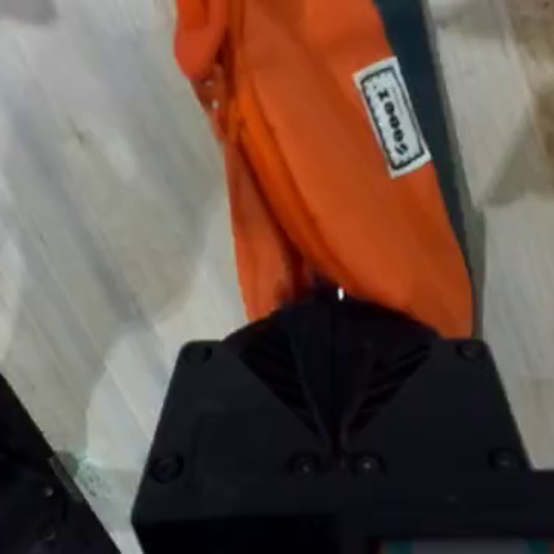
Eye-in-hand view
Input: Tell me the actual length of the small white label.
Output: Roughly 4.0 cm.
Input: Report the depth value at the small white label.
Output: About 20.2 cm from the camera.
